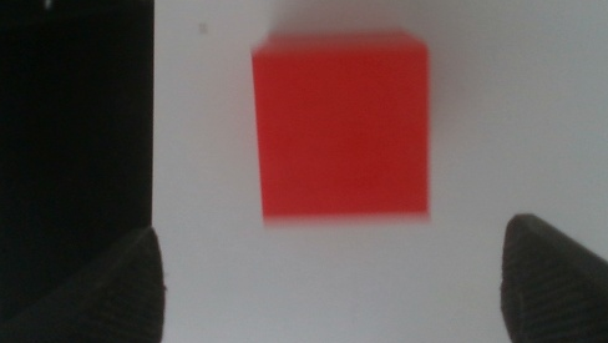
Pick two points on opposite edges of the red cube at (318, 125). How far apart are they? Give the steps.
Actual size ~ 4.9 cm
Edges: (257, 127), (427, 124)
Size in the image = sqrt((427 - 257)**2 + (127 - 124)**2) = 170 px
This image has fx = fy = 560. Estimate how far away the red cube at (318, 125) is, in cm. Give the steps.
Depth = focal length * actual size / size in the image = 560 * 4.9 / 170 = 16.1 cm
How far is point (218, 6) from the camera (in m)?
0.21
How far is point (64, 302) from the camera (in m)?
0.09
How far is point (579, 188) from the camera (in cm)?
22.5
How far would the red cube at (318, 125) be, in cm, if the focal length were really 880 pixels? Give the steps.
Depth = focal length * actual size / size in the image = 880 * 4.9 / 170 = 25.4 cm
